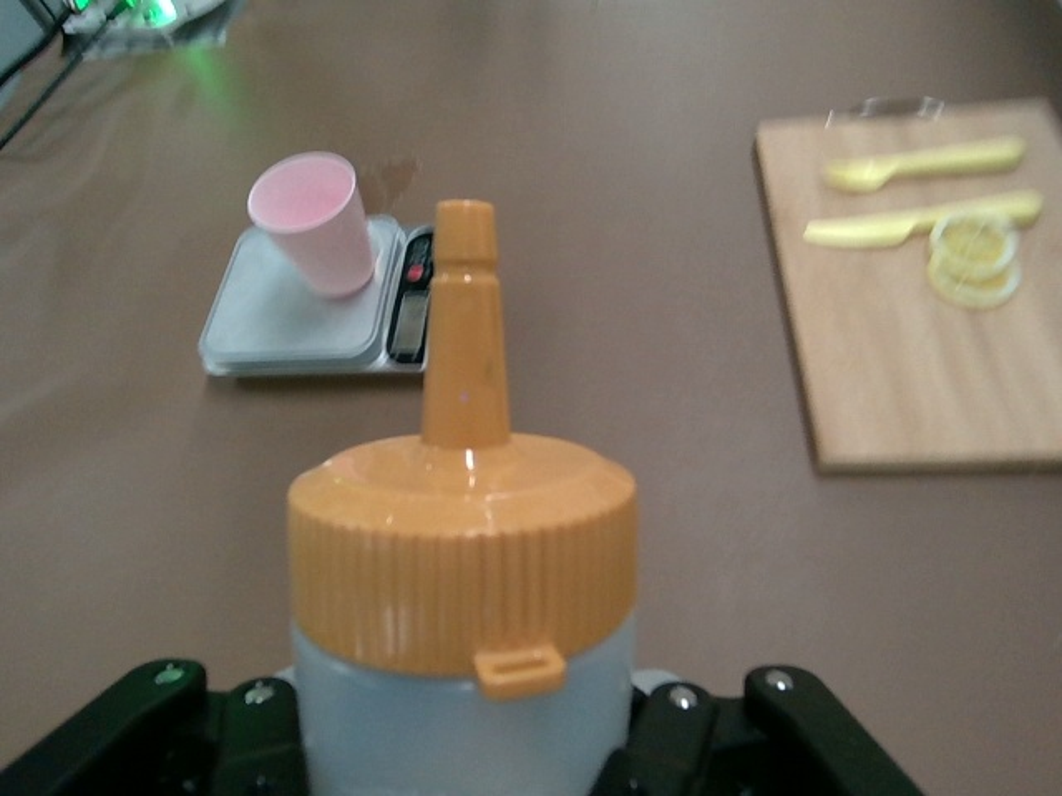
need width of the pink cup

approx. 6.6cm

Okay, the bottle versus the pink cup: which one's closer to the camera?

the bottle

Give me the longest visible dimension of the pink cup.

approx. 10.2cm

